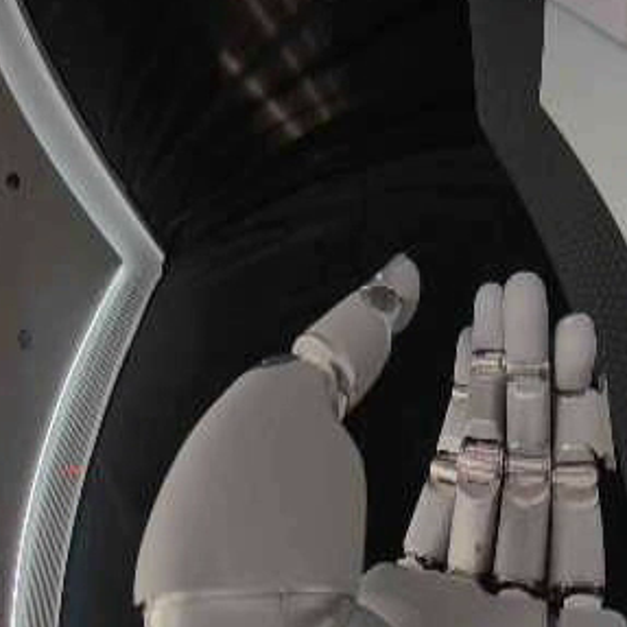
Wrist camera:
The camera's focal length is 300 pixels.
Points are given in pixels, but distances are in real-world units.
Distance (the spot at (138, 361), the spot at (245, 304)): 24.3 in
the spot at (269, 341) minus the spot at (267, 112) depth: -8.3 in
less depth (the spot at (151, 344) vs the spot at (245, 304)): the spot at (245, 304)
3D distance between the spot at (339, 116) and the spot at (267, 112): 11.3 in
